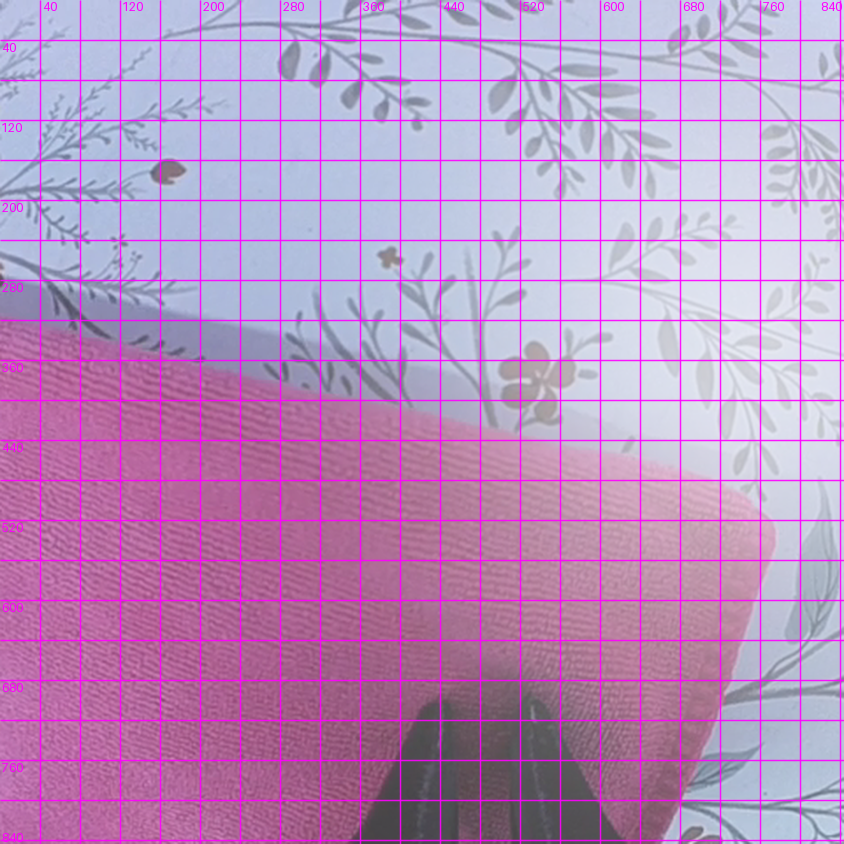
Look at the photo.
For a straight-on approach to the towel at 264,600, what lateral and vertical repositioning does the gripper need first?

36mm left / 22mm up

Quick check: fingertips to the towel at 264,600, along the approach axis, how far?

Roughly 7mm

